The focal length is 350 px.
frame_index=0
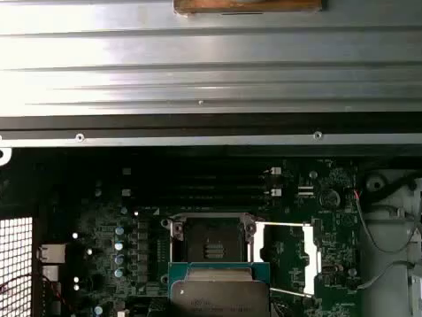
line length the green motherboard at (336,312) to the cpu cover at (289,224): 9.5 cm
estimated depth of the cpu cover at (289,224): 34.3 cm
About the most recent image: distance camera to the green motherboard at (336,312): 33.5 cm
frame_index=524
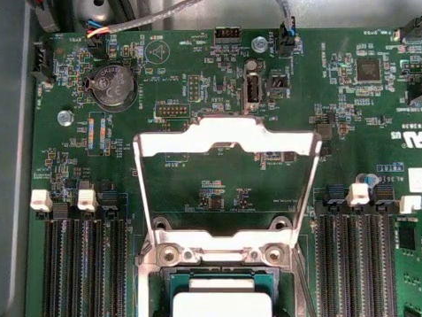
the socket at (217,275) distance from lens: 15.0 cm
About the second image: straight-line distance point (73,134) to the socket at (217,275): 9.5 cm
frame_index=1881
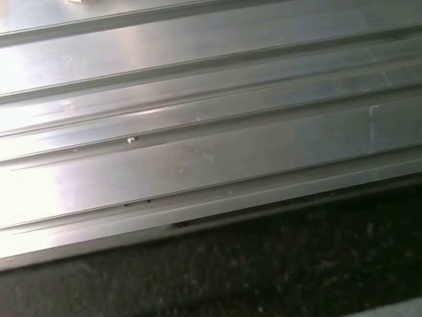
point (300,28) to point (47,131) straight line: 17.8 cm
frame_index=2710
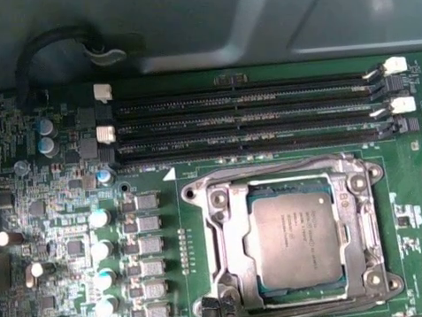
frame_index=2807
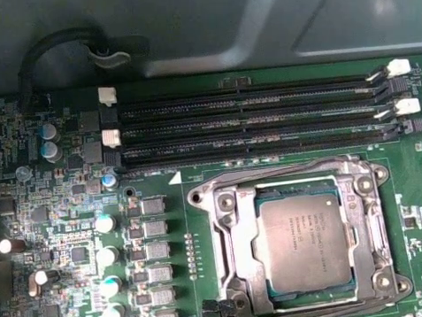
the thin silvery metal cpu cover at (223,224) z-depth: 16.4 cm
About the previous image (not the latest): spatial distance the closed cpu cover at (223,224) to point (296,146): 5.5 cm
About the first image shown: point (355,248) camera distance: 34.2 cm
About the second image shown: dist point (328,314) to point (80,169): 13.2 cm
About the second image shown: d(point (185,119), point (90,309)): 9.8 cm
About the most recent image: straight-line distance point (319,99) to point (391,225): 7.3 cm
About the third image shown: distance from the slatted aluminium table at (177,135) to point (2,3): 14.1 cm
